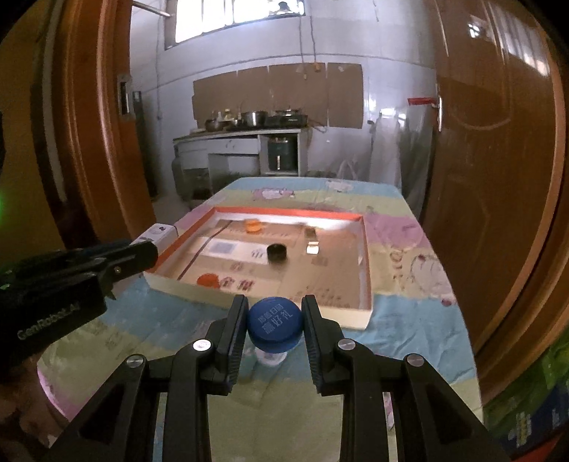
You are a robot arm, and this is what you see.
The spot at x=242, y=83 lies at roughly 196.2 cm from the camera.
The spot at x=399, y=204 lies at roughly 52.9 cm from the camera.
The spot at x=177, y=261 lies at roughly 34.0 cm from the camera.
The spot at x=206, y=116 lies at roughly 220.5 cm from the camera.
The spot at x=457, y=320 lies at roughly 21.3 cm from the camera.
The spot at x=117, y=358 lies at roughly 17.8 cm from the camera.
